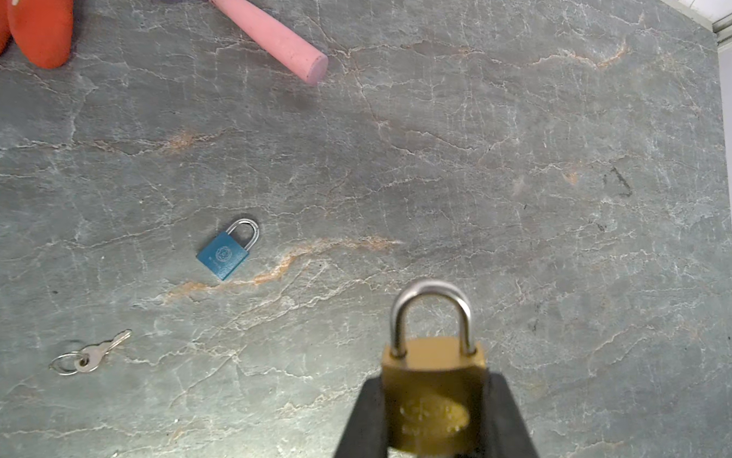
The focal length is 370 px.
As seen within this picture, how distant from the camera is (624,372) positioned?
37.8 cm

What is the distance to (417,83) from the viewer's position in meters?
0.346

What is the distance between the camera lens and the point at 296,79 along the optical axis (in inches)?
12.53

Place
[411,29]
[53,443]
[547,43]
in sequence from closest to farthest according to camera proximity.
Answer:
[53,443], [411,29], [547,43]

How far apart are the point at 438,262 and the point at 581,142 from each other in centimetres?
23.2

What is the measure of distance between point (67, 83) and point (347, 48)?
202 millimetres

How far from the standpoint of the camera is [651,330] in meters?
0.394

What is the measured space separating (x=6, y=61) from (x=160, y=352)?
0.672ft

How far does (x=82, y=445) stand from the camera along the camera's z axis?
27.0 centimetres

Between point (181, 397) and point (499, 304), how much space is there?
0.262 m

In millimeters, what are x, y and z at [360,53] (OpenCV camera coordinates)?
(-3, -153, 334)

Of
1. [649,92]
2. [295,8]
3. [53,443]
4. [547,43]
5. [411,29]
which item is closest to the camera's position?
[53,443]

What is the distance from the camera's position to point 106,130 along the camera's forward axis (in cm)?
28.4

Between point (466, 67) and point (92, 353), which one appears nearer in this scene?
point (92, 353)

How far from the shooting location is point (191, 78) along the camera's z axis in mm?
300

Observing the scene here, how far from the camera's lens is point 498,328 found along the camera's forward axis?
34.5 centimetres

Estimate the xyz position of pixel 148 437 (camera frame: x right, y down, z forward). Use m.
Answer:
(-0.136, 0.124, 0.277)

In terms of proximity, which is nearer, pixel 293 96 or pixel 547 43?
pixel 293 96

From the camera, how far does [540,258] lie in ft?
1.193

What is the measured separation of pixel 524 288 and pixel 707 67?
49.0cm

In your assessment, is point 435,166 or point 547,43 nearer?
point 435,166

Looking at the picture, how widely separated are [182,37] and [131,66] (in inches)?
1.60

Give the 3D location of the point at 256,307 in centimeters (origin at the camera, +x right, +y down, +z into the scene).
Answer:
(-7.8, 5.3, 29.8)
